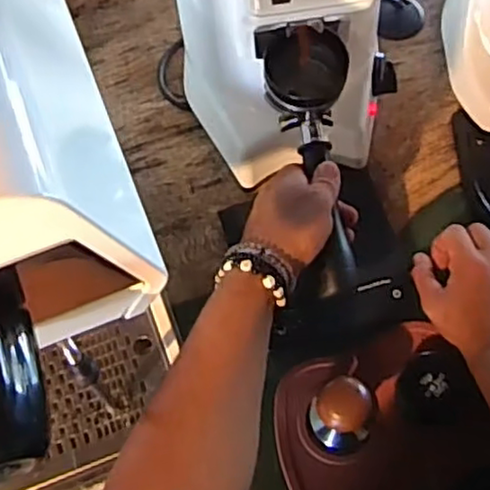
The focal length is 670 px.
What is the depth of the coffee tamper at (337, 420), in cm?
58.3
